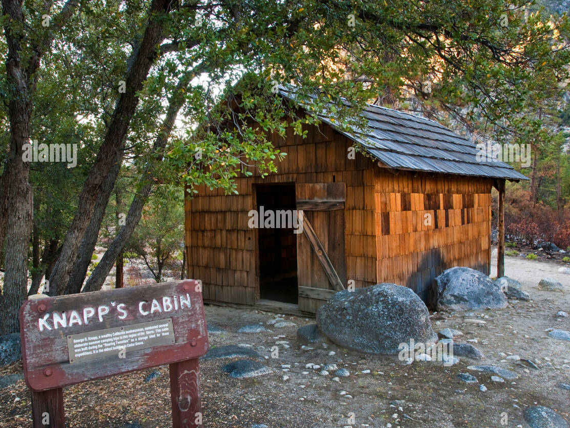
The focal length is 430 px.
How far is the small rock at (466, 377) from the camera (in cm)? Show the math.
Edge pixels: (457, 374), (477, 381)
Actual size ≈ 26.7 cm
Apparent size = sqrt((477 - 457)^2 + (381 - 374)^2) = 21 px
Depth = focal length * actual size / apparent size = 430 * 26.7 / 21 = 546.7 cm
